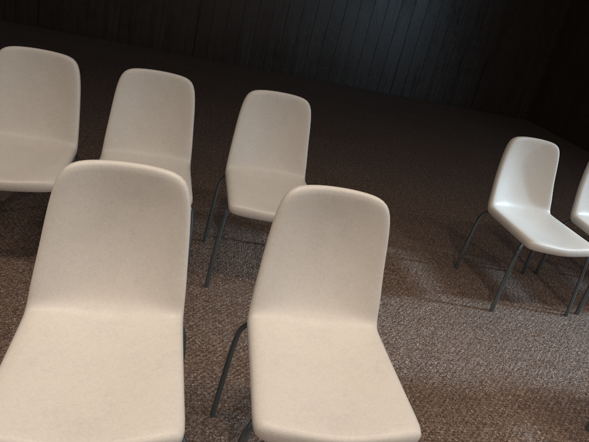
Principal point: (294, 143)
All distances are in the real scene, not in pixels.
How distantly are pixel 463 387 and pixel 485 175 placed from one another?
3.31 m

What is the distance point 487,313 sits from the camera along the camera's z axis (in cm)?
277

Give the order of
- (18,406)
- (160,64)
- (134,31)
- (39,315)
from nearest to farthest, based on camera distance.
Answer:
1. (18,406)
2. (39,315)
3. (160,64)
4. (134,31)

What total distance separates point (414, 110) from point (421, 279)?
4.76 metres

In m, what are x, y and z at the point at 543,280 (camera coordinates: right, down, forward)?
(1.62, 0.90, 3.29)

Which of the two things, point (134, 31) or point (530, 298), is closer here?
point (530, 298)

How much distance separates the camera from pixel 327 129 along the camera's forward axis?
17.9 ft

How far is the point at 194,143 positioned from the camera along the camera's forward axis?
418cm

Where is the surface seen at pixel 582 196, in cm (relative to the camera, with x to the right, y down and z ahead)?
(182, 34, 319)

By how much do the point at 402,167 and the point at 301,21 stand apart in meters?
3.57

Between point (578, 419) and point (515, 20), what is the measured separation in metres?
7.20

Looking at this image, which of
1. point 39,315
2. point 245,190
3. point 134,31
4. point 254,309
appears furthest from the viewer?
point 134,31

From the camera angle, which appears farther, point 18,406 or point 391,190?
point 391,190

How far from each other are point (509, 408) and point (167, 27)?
6.50 m

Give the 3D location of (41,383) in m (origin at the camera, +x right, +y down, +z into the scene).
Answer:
(-0.60, 0.57, 1.20)

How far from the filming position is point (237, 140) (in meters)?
2.63

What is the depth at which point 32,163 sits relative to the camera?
7.37 ft

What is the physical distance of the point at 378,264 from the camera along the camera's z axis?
165cm

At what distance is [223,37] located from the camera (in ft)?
24.6

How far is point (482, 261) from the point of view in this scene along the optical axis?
3.35m

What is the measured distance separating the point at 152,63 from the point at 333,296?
5446 millimetres

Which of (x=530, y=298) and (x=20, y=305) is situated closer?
(x=20, y=305)

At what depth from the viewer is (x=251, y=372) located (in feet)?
4.56
